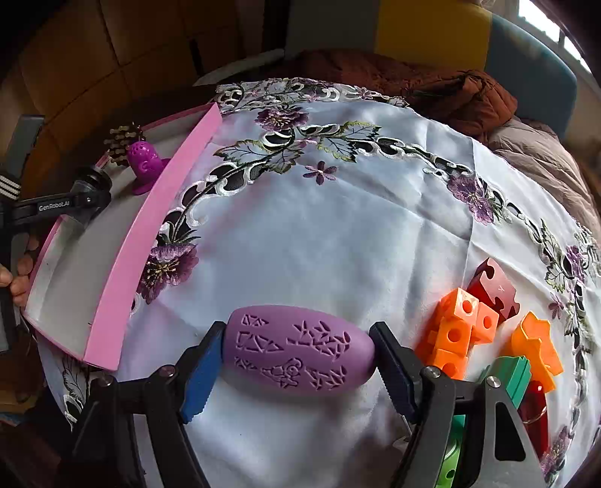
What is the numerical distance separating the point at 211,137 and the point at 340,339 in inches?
9.94

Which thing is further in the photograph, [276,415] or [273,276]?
[273,276]

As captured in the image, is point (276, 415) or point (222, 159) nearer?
point (276, 415)

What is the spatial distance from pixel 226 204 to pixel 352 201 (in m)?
0.10

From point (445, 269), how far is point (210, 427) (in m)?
0.18

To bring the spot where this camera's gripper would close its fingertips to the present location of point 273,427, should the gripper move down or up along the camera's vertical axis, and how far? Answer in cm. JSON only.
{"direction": "down", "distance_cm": 4.9}

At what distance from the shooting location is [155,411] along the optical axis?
1.96 inches

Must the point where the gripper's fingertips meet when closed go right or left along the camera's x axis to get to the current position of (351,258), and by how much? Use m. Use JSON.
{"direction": "right", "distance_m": 0.032}

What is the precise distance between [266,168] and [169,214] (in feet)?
0.31

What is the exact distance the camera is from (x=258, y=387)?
108 millimetres

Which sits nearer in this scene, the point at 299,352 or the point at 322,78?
the point at 299,352

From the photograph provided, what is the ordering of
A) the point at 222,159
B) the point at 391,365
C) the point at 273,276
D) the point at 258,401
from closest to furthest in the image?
the point at 391,365, the point at 258,401, the point at 273,276, the point at 222,159

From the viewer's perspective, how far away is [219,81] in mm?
539

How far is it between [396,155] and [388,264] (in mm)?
125

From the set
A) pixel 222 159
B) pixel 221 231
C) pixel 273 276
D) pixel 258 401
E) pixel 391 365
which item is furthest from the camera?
pixel 222 159

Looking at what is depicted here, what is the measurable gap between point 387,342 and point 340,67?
642mm

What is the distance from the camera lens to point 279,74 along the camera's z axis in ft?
1.85

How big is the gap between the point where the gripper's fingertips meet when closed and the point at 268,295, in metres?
0.03

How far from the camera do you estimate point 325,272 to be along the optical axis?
14.0 cm

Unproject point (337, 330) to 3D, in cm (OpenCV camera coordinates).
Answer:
(1.7, 3.0, 9.7)

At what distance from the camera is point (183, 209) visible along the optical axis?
0.573 feet

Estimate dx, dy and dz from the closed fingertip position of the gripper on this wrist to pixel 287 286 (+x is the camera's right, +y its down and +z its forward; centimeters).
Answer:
(-0.8, -2.3, 0.7)

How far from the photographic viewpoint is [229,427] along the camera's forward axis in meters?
0.10

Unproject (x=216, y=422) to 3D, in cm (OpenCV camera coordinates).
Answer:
(-4.5, 8.6, 9.7)

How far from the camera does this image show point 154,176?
0.20 m

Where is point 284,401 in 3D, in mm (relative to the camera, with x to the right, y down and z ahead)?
(-8, 72, 104)

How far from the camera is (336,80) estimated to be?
0.40m
